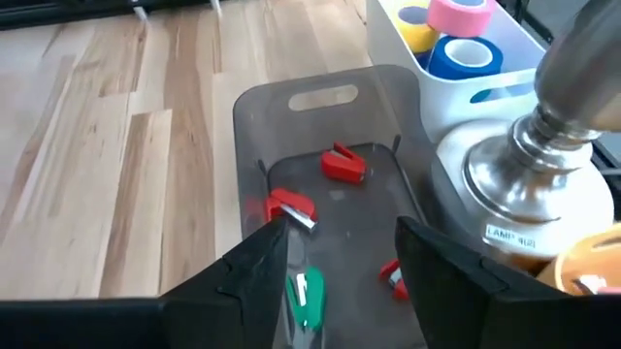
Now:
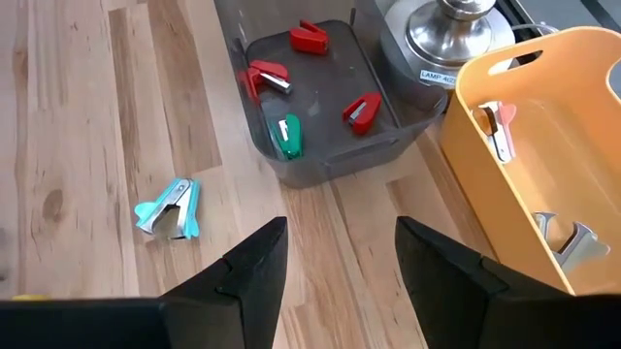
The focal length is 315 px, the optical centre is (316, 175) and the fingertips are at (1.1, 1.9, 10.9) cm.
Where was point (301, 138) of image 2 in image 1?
[323, 303]
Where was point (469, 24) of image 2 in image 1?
[549, 178]
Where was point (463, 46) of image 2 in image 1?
[540, 200]
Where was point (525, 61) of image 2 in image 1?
out of view
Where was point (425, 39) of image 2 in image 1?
[487, 181]
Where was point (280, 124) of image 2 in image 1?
[298, 280]
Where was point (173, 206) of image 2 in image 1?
out of view
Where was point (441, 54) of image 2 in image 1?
[509, 204]
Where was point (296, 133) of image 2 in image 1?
[317, 297]
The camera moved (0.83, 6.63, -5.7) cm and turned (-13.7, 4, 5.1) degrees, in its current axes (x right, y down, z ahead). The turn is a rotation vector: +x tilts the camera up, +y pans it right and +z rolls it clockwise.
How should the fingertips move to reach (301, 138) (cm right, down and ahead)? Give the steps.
In image 1: (323, 303)
Lens distortion: small
Without the rotation = (323, 303) rotated by (13.7, -4, -5.1) degrees = (309, 222)
Parallax in y = 222 - 138 = 84 px
Pixels from centre = 222 - 175 = 47 px
Depth = (focal length * move down - pixels from centre * move ahead) / parallax = (315 * 6.63 - 47 * (-5.7)) / 84 = (2088.45 - (-267.9)) / 84 = 2356.35 / 84 = 28.1 cm
Right of the camera = (x - centre x) * depth / focal length = (301 - 316) * 28.1 / 315 = -1.3 cm
Down from the camera = (y - centre y) * depth / focal length = (138 - 175) * 28.1 / 315 = -3.3 cm
Offset = (right, down, depth) - fingertips = (-1.3, -3.3, 28.1) - (1.1, 1.9, 10.9) = (-2.4, -5.2, 17.2) cm
Would the fingertips close on that exact spot? no
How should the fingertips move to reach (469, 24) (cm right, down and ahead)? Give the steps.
In image 1: (549, 178)
Lens distortion: small
Without the rotation = (549, 178) rotated by (13.7, -4, -5.1) degrees = (520, 83)
Parallax in y = 83 - 24 = 59 px
Pixels from centre = 83 - 175 = -92 px
Depth = (focal length * move down - pixels from centre * move ahead) / parallax = (315 * 6.63 - (-92) * (-5.7)) / 59 = (2088.45 - 524.4) / 59 = 1564.05 / 59 = 26.5 cm
Right of the camera ≈ 13.0 cm
Down from the camera ≈ -12.9 cm
Offset = (right, down, depth) - fingertips = (13.0, -12.9, 26.5) - (1.1, 1.9, 10.9) = (11.9, -14.8, 15.6) cm
Would the fingertips close on that exact spot? no
